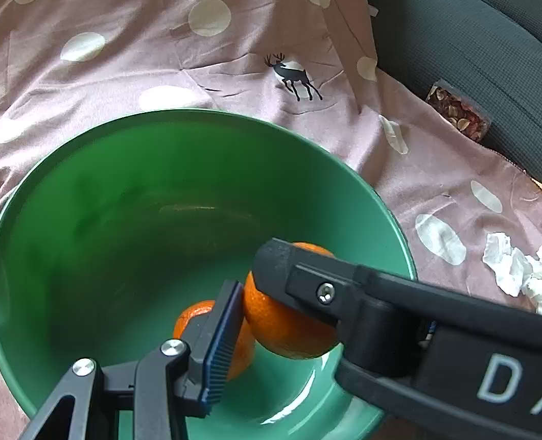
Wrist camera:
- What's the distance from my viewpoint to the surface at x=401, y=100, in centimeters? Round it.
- 49 cm
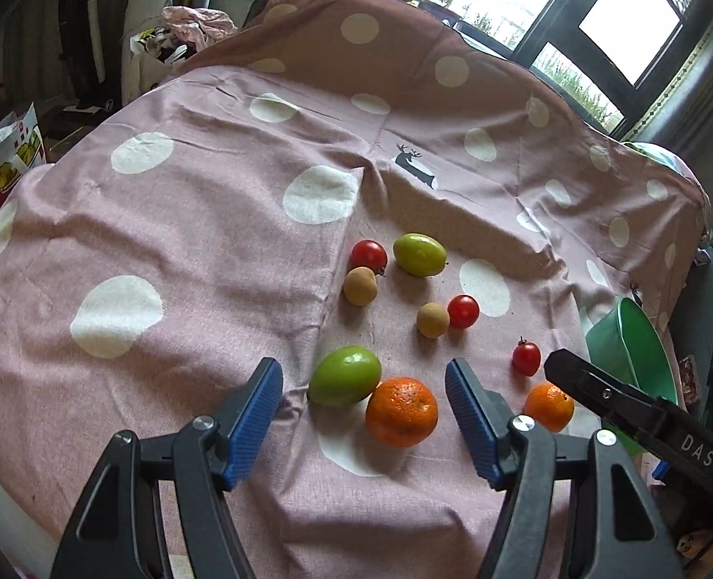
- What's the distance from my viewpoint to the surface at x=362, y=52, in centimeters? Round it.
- 41 cm
